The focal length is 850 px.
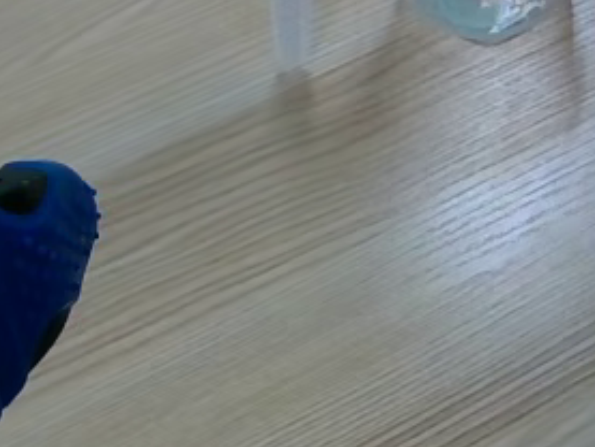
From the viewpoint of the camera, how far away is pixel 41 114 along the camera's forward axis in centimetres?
39.0

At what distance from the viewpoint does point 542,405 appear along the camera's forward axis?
281mm

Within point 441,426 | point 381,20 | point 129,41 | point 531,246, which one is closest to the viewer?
point 441,426

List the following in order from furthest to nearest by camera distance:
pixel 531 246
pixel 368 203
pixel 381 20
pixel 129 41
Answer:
pixel 129 41 > pixel 381 20 > pixel 368 203 > pixel 531 246

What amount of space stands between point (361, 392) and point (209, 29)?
187 millimetres

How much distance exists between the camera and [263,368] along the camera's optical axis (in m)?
0.31

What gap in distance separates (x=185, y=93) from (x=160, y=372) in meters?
0.13

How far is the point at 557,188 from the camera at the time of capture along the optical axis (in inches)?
12.44

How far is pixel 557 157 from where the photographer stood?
322 mm

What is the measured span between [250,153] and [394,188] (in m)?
0.06

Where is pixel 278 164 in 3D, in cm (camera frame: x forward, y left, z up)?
(34.9, 0.8, 2.5)

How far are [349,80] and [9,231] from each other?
0.28m

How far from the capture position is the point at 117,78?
39.0cm

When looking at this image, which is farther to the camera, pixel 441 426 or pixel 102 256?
pixel 102 256

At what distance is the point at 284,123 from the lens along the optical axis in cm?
35.7

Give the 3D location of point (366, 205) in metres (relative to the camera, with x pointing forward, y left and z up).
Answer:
(0.331, -0.027, 0.007)

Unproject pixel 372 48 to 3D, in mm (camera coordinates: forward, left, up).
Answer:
(365, -33, 77)

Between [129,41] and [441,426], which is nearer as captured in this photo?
[441,426]

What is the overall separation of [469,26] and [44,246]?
28.0 centimetres

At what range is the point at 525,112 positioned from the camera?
334 mm

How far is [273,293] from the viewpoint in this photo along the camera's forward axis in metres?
0.32

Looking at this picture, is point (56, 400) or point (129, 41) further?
point (129, 41)

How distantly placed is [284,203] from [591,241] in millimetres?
119
